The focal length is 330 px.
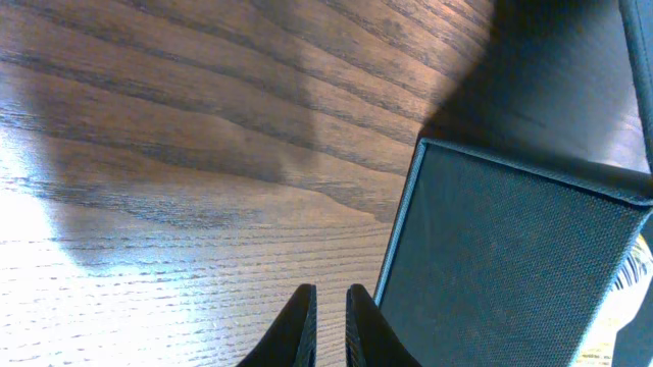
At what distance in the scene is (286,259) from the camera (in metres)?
0.132

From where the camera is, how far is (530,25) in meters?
0.163

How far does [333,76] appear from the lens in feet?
0.379

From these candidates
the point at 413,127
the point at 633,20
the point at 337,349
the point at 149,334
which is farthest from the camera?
the point at 337,349

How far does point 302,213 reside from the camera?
129 millimetres

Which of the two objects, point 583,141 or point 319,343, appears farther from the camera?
point 583,141

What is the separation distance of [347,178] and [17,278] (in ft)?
0.345

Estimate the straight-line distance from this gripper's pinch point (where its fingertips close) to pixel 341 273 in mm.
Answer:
57

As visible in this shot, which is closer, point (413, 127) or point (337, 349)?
point (413, 127)

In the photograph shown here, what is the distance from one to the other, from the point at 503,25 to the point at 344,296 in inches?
5.79

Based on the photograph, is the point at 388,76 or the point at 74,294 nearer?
the point at 74,294

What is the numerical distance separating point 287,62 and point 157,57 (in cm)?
3.7

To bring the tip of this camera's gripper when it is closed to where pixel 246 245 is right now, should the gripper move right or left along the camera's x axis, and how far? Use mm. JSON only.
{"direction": "left", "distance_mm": 29}

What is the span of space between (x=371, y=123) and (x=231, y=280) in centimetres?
8.0

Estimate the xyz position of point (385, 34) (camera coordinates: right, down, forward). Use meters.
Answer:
(0.020, -0.055, 0.121)

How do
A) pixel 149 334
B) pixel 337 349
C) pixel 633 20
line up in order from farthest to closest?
pixel 337 349 → pixel 149 334 → pixel 633 20

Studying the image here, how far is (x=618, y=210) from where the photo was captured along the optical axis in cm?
8.9

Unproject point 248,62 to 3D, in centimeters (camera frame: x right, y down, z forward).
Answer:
(-2.4, -3.6, 9.9)

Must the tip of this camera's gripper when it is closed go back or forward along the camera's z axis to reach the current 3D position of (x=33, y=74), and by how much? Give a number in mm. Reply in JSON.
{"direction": "back", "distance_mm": 20}

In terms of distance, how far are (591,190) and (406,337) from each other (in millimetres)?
100

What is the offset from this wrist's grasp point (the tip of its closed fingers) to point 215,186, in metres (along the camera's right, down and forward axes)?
(-0.036, -0.033, 0.011)

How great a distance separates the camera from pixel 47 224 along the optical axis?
8.6 cm

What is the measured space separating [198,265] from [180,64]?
65mm

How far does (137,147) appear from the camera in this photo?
0.091 meters

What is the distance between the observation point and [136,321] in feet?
0.354

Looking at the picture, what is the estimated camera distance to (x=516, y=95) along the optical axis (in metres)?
0.176

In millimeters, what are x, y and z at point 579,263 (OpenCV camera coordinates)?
(73, 23, 96)
